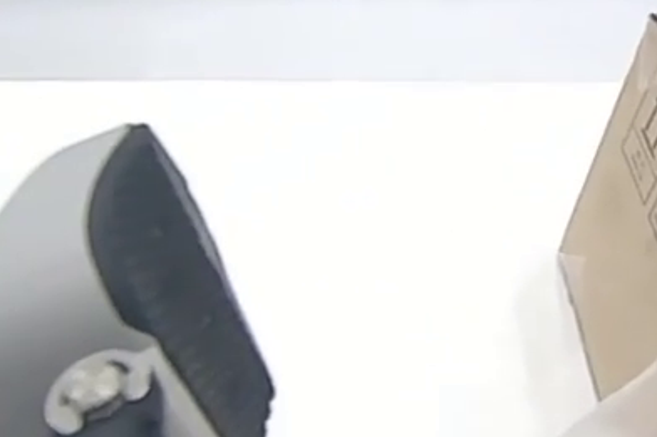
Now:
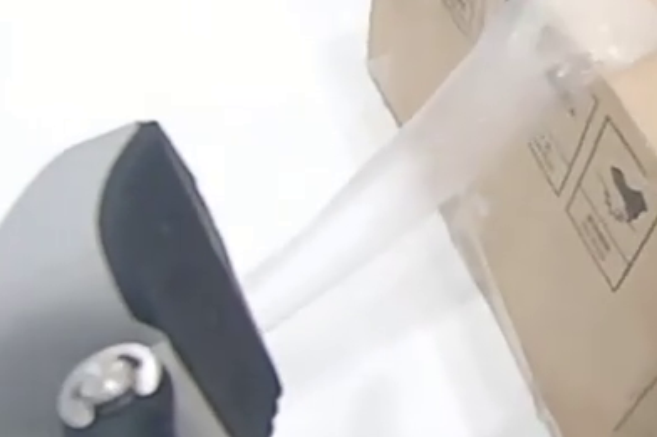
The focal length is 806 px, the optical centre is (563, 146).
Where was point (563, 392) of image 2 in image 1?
out of view
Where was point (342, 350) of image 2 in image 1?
out of view
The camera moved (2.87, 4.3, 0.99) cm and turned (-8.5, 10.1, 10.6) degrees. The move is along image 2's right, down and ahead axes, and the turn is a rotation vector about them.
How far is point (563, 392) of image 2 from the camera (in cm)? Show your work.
Same point in image 1: out of view, so can't triangulate
Depth by eye ≈ 29.5 cm
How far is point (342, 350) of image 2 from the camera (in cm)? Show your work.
Same point in image 1: out of view, so can't triangulate
Depth by eye ≈ 32.3 cm
